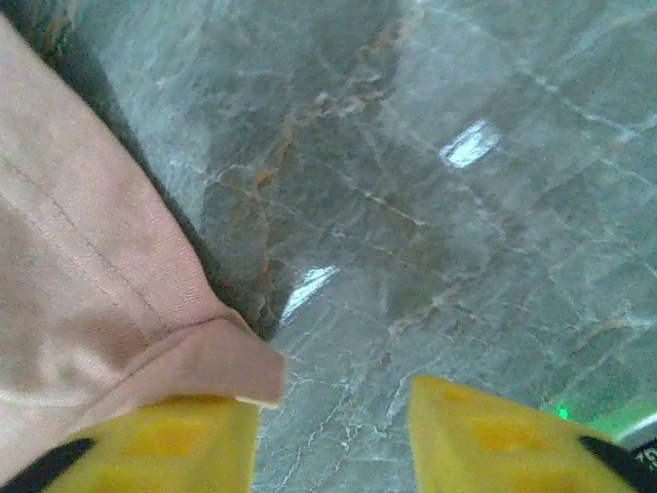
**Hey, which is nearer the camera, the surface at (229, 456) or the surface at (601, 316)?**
surface at (229, 456)

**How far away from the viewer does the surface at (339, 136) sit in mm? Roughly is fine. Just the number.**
85

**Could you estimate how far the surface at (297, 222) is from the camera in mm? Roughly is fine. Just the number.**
93

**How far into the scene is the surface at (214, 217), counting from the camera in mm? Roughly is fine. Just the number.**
92

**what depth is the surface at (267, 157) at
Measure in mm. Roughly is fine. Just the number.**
86

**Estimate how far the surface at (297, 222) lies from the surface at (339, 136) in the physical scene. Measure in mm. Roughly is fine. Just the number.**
22

